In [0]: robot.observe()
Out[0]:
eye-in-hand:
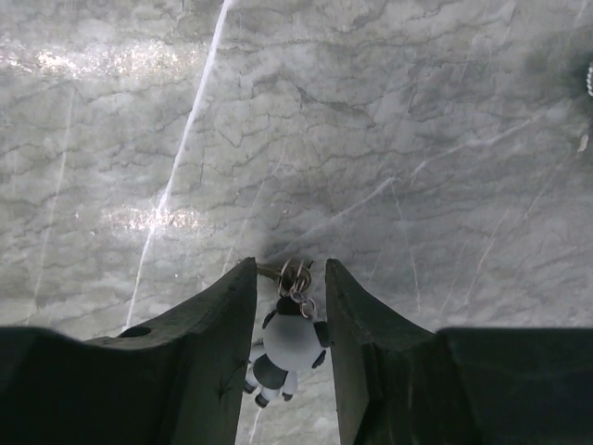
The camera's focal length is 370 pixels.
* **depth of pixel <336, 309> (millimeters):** 100
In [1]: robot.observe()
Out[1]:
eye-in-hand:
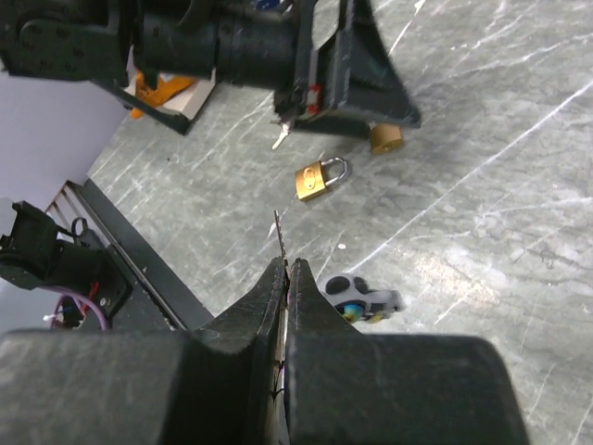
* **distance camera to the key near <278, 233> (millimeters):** 349
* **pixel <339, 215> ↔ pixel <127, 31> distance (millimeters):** 224
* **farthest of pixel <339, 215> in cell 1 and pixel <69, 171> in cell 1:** pixel <69, 171> in cell 1
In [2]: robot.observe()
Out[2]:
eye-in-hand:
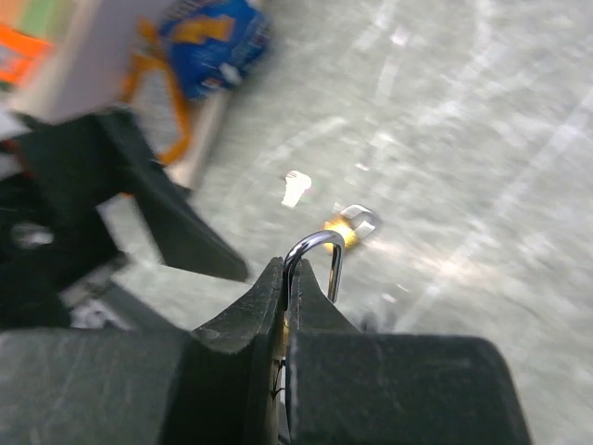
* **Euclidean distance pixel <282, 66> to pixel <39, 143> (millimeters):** 408
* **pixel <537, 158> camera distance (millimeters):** 295
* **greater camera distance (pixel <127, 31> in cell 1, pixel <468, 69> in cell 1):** pixel <468, 69> in cell 1
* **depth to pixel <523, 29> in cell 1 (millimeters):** 328
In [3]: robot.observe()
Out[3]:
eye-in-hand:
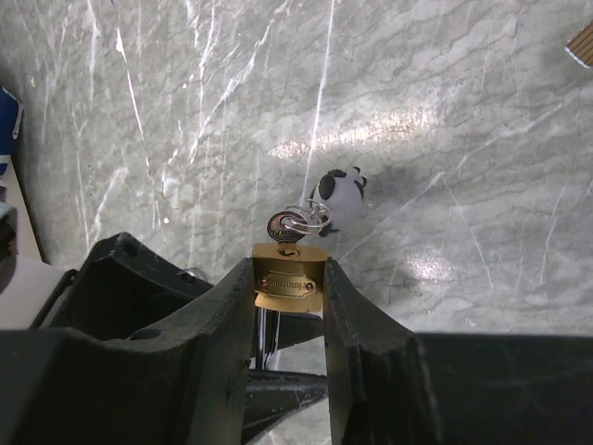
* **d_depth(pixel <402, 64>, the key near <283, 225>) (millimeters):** 49
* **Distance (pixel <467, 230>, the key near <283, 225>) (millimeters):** 109
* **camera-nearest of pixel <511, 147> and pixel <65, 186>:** pixel <511, 147>
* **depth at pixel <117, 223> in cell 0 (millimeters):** 151
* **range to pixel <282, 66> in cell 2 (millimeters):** 528
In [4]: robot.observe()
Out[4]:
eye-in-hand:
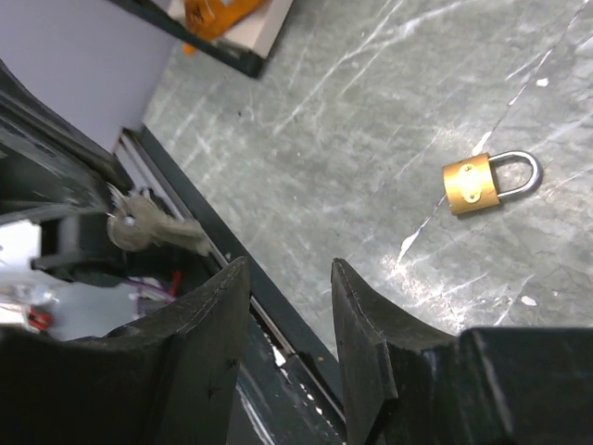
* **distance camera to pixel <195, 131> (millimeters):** 497
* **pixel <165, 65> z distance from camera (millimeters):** 611
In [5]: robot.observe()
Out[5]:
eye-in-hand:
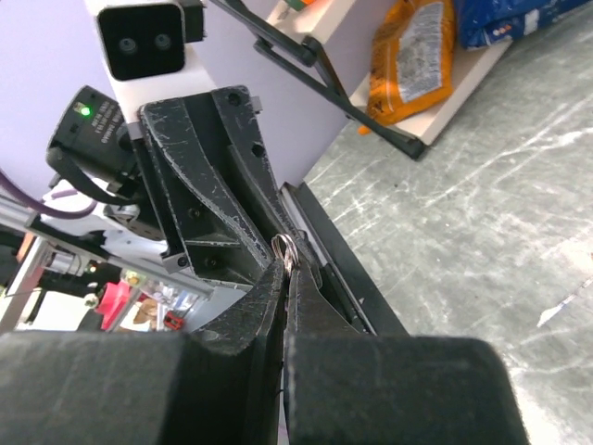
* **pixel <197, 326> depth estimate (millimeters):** 807
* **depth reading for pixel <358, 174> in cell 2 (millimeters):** 392
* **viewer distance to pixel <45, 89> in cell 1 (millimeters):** 645
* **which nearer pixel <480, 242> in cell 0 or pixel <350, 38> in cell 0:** pixel <350, 38> in cell 0
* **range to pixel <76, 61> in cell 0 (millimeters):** 130
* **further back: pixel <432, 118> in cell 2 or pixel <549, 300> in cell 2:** pixel <432, 118> in cell 2
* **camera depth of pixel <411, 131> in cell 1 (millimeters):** 347
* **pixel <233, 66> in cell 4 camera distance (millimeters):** 414
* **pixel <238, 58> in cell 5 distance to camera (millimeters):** 636
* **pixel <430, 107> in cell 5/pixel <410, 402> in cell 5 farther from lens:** pixel <430, 107> in cell 5
